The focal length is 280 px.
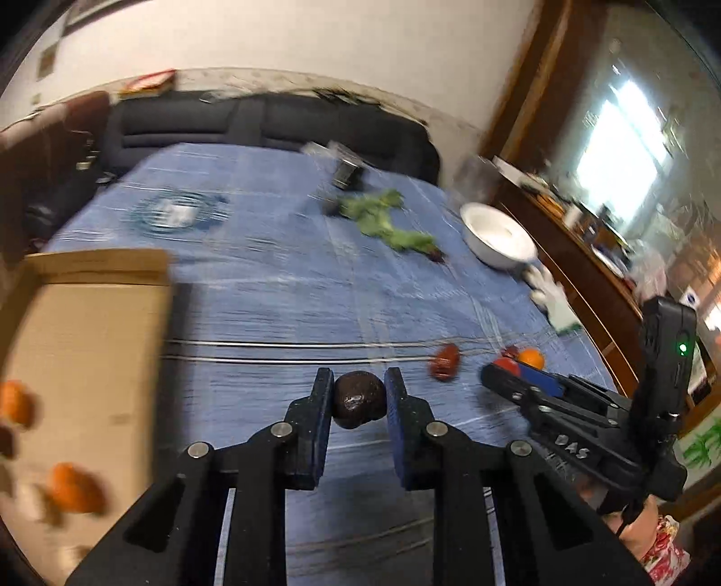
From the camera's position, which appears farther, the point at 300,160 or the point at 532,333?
the point at 300,160

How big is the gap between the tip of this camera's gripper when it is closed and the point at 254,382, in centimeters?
9.7

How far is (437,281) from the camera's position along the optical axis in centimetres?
33.9

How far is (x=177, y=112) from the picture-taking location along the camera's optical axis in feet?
2.795

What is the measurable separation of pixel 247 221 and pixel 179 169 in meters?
0.241

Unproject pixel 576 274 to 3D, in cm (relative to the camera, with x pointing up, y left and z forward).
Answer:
(8.6, -63.8, 63.0)

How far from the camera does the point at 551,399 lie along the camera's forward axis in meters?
0.137

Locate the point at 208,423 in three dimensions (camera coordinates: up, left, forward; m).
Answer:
(-0.080, 0.100, 0.152)

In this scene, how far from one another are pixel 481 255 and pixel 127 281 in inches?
18.91

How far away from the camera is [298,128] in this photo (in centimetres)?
104.3

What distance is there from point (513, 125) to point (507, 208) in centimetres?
53.8

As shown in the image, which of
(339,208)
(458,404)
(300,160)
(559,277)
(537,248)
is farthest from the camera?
(537,248)

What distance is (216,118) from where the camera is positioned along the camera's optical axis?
926mm

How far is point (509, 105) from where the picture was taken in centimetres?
97.7

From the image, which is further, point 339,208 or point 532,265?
point 532,265

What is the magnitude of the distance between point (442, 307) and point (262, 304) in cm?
19.6

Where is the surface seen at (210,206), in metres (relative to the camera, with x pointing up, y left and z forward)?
(0.136, 0.209, 0.332)

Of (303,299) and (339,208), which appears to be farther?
(339,208)

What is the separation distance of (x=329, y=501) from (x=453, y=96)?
1758mm

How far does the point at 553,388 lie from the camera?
0.577 ft

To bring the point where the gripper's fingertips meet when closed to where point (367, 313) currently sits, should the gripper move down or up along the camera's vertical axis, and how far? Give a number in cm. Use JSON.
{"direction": "up", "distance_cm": 2.5}

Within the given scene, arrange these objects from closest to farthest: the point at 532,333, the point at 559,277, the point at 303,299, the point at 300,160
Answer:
the point at 303,299 < the point at 532,333 < the point at 300,160 < the point at 559,277

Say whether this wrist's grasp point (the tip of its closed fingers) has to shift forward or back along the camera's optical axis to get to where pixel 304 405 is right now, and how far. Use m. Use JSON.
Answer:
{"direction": "back", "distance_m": 0.037}

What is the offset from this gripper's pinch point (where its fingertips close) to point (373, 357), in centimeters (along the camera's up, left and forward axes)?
(-1.2, -1.3, 10.5)

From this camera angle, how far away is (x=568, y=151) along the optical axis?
2.752ft

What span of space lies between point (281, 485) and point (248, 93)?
1.426m

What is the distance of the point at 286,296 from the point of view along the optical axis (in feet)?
0.835
